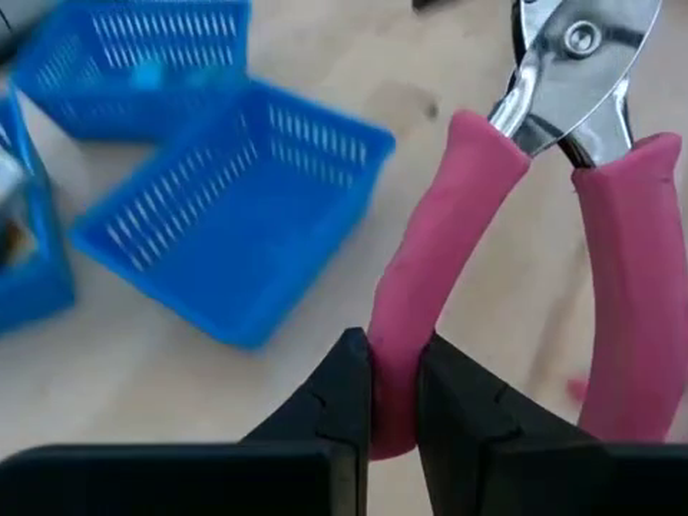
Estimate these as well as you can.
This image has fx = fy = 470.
From the camera, the point at (x=290, y=129) is more distant than the point at (x=40, y=403) by 6.3 centimeters.
Straight-line distance, the point at (x=435, y=65) to the point at (x=290, y=129): 17.7 centimeters.
The point at (x=435, y=65) lies at roughly 41.4 centimeters from the camera.
The camera is separated from the point at (x=89, y=56) by 39.5 centimeters.
The scene depth at the point at (x=115, y=320) is 27.6 centimeters.
The vector from the point at (x=89, y=56) to the point at (x=40, y=403) has a length of 29.6 centimeters.
